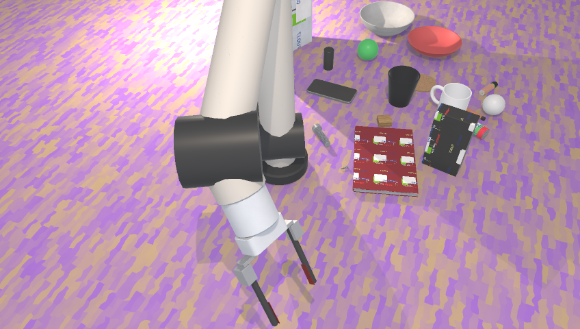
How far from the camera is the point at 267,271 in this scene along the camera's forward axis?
2.917 ft

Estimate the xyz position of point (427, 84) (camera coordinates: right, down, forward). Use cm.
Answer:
(41.2, -23.8, 129.4)

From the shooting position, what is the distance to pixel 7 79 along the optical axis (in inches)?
54.17

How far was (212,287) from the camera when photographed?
868mm

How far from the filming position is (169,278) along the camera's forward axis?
88.4 centimetres

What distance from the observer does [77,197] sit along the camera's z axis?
103.8cm

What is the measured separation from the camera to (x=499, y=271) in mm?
875

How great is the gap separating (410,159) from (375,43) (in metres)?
0.459

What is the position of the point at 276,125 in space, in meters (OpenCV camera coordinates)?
(-0.029, -0.086, 0.947)

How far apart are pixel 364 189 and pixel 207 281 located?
0.409 m

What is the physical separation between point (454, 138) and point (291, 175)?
1.253ft

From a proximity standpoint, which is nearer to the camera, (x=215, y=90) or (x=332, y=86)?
(x=215, y=90)

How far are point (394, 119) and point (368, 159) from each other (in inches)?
7.38

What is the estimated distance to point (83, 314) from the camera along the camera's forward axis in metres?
0.837

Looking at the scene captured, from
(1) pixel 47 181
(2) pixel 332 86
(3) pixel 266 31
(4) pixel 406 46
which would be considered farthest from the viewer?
(4) pixel 406 46

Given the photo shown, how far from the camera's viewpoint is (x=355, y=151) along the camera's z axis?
109.9 centimetres

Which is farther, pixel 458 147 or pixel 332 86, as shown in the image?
pixel 332 86

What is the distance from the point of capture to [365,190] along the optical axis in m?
1.018

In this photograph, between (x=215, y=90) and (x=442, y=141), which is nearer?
(x=215, y=90)

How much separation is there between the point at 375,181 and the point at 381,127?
19.3 centimetres

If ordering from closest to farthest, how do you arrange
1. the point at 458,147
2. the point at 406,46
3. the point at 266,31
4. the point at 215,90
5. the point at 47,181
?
the point at 215,90
the point at 266,31
the point at 458,147
the point at 47,181
the point at 406,46

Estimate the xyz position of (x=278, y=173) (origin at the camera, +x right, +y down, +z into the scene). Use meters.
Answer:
(-0.027, 0.020, 1.026)

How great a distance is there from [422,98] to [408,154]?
0.254 m
